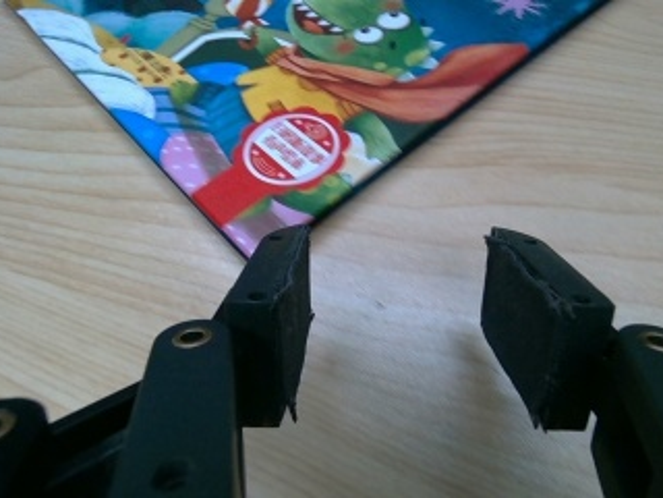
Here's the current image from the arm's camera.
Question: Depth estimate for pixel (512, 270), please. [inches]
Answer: Around 3.3 inches.

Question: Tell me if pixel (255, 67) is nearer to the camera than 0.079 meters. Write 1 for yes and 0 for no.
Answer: 0

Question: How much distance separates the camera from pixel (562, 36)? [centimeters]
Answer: Maybe 17.4 centimeters.

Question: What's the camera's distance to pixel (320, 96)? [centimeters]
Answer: It's 15.6 centimeters away.

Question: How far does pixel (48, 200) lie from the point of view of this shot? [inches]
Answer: About 6.2 inches from the camera.

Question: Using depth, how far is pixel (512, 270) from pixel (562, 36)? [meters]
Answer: Around 0.141 meters.

